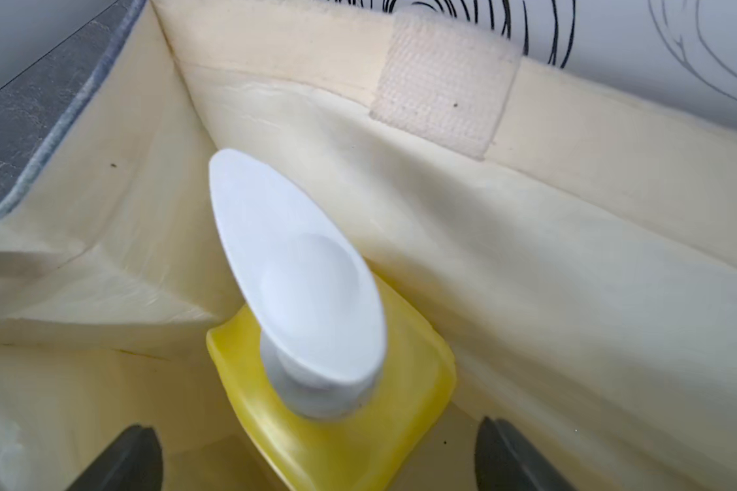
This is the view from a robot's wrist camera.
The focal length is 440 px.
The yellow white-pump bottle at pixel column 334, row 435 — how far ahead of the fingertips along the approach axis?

2.5cm or so.

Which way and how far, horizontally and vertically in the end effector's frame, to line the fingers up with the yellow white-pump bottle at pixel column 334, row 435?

Go 0.5cm to the right and 3.2cm down.

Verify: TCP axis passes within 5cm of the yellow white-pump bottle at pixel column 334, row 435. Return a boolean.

True

